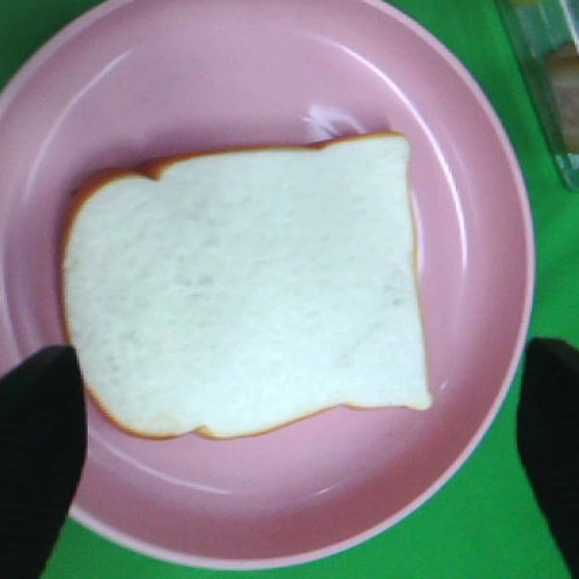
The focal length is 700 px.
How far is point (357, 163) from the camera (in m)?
0.26
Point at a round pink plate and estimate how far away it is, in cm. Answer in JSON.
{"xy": [220, 55], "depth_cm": 25.1}
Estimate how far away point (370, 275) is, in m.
0.26
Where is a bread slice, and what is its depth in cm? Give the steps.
Location: (241, 299)
Edges: (66, 312), (415, 273)
Size in pixels = sqrt((415 - 66)^2 + (312 - 273)^2) = 351 px
True size: about 12.5 cm
Distance from the camera = focal length * true size / size in pixels = 700 * 12.5 / 351 = 24.9 cm
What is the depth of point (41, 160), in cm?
22.9
